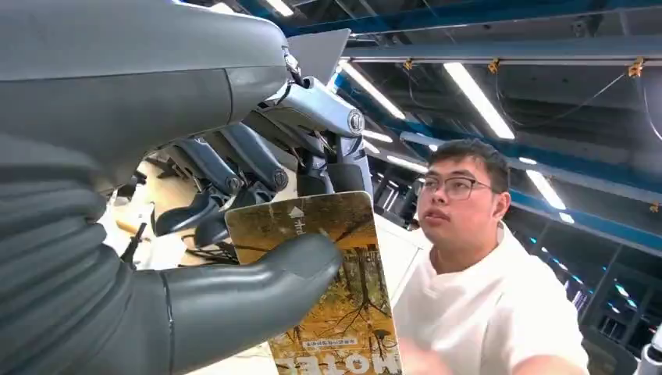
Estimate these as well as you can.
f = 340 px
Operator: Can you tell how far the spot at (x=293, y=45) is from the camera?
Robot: Roughly 0.704 m
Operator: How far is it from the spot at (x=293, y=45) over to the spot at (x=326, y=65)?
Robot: Roughly 0.146 m
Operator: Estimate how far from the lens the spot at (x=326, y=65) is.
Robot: Roughly 0.604 m
